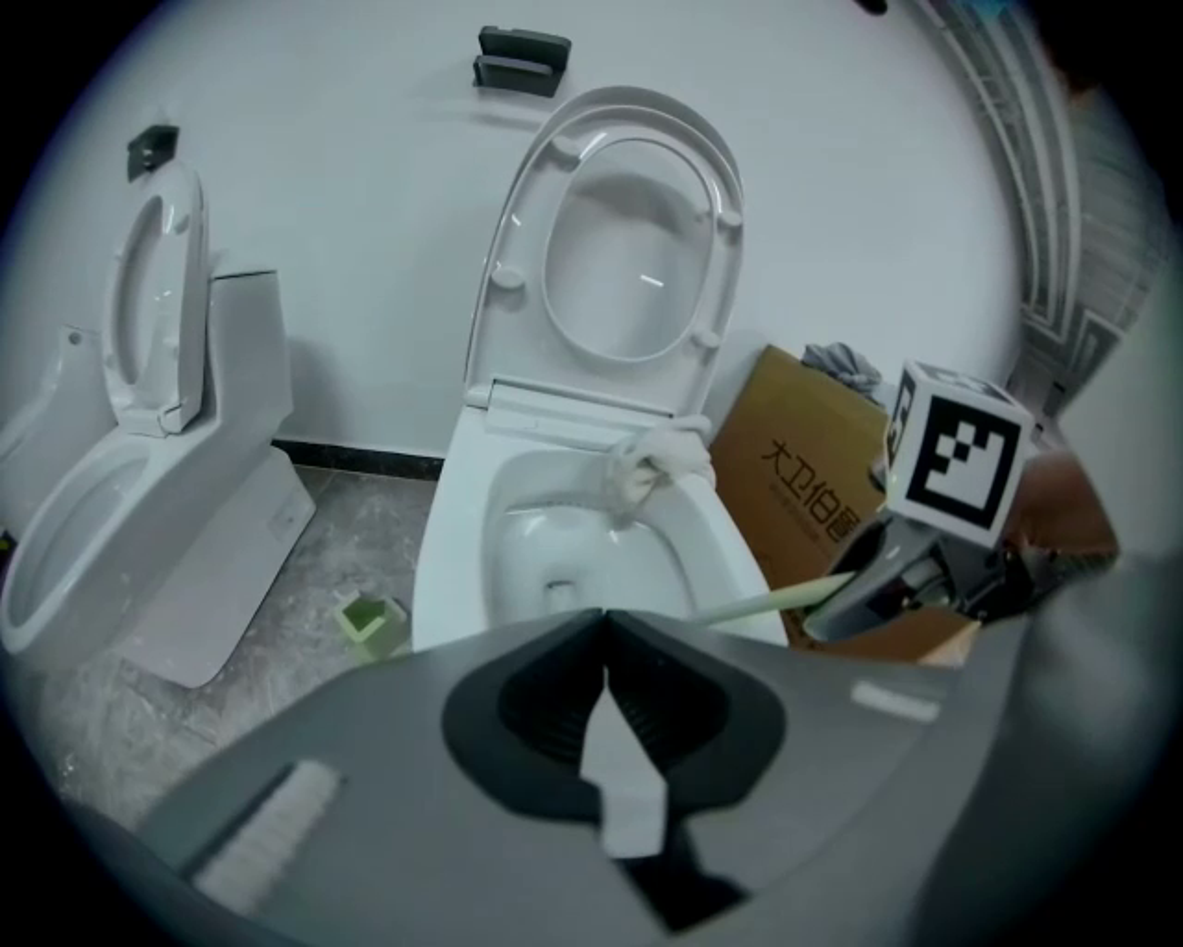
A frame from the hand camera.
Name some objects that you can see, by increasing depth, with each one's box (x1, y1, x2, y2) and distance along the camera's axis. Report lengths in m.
- green plastic holder: [335, 594, 410, 662], 0.373 m
- white toilet: [412, 87, 767, 649], 0.403 m
- brown cardboard box: [712, 346, 967, 660], 0.598 m

